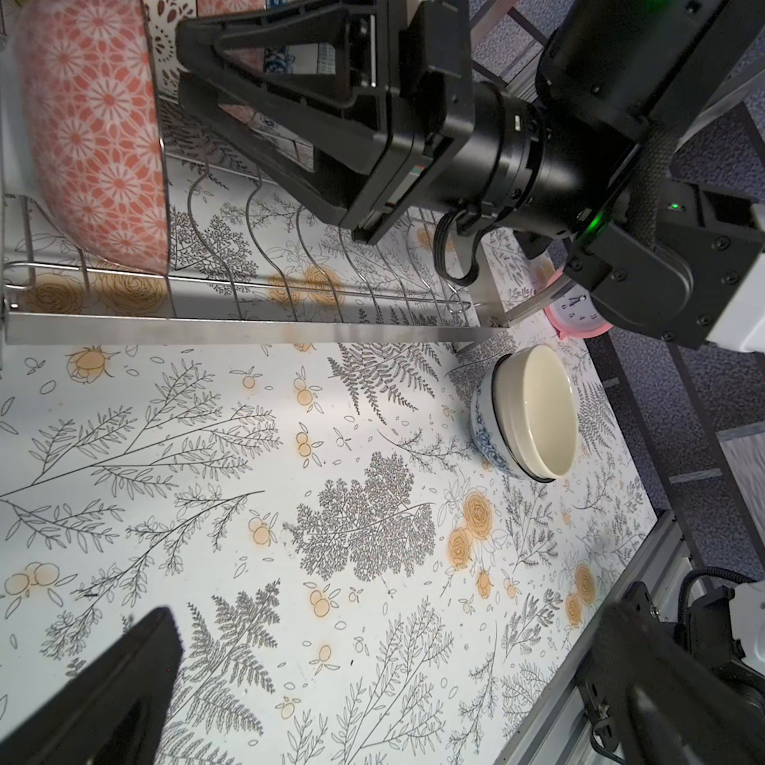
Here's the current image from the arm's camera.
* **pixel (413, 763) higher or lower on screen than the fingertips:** lower
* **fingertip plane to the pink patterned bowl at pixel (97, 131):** 11 centimetres
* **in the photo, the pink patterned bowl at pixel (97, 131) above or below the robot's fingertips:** above
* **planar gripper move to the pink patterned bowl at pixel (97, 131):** left 10 centimetres, then up 9 centimetres
